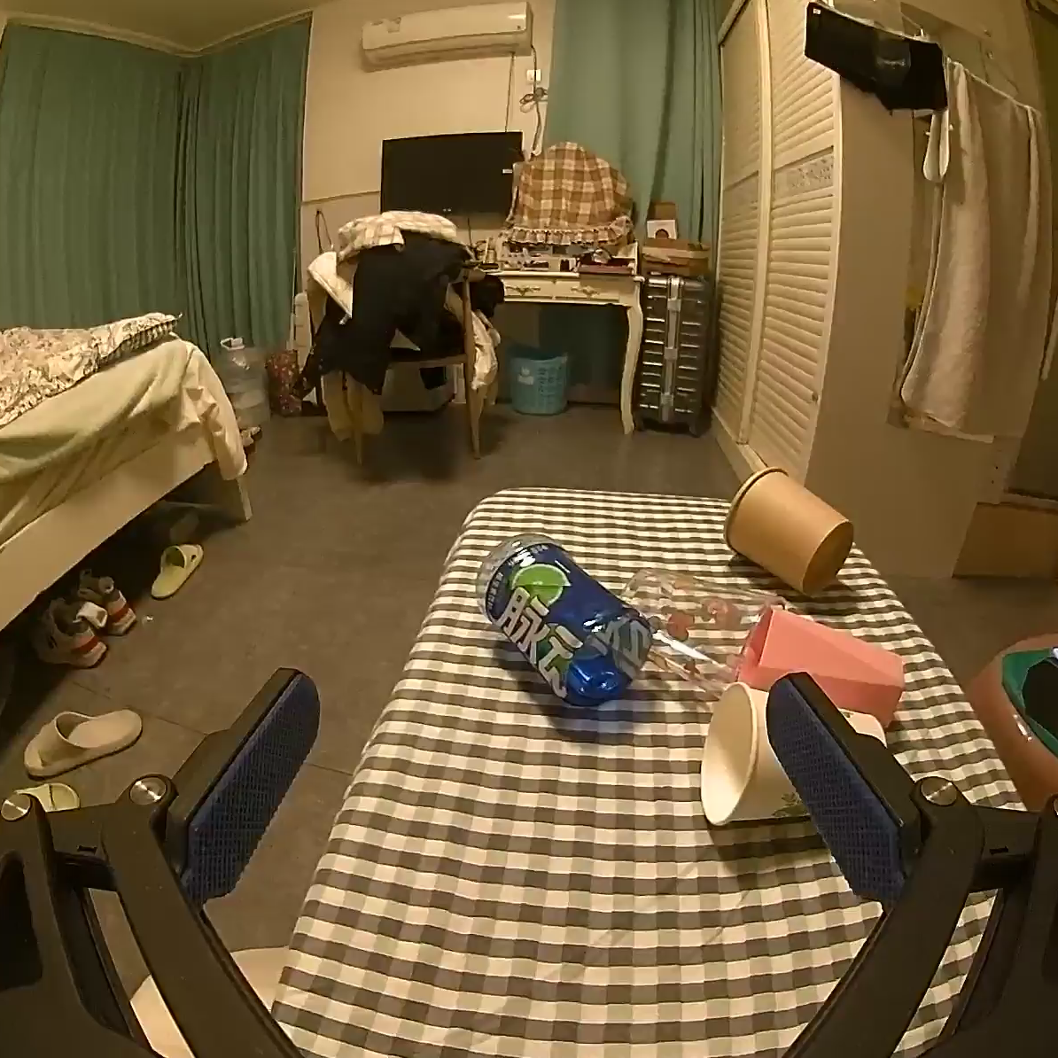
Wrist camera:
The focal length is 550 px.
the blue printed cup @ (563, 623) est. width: 63 mm
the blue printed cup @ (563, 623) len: 121 mm
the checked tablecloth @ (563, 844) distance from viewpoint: 230 mm
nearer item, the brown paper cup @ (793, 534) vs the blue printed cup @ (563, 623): The blue printed cup
